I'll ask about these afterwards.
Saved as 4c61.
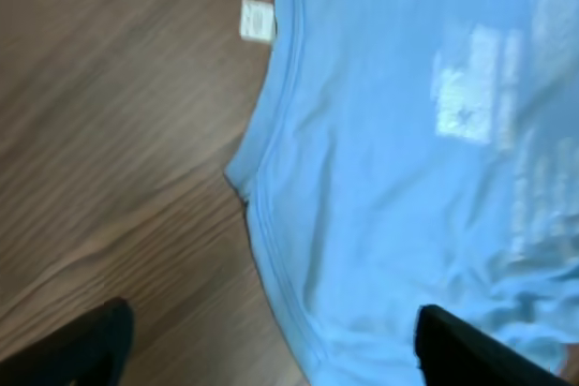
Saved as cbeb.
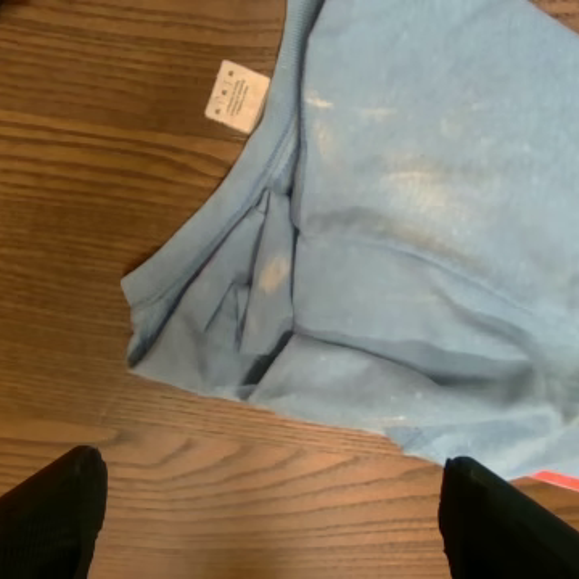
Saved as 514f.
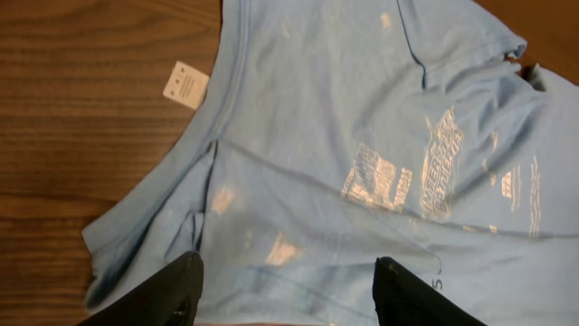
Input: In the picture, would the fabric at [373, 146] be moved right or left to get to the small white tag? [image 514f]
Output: Left
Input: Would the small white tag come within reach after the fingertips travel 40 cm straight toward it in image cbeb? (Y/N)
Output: Y
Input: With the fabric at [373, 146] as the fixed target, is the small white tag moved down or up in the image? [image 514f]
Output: Down
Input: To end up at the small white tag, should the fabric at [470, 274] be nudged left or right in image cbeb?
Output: Left
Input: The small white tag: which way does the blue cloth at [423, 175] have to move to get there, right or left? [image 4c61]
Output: Left
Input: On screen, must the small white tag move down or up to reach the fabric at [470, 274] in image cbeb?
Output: Down
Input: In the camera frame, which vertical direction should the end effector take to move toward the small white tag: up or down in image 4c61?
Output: Up
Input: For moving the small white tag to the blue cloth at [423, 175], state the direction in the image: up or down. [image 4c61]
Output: Down
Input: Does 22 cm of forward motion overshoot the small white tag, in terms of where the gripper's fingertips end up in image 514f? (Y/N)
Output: Y
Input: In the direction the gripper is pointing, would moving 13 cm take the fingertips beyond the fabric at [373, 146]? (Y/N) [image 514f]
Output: N
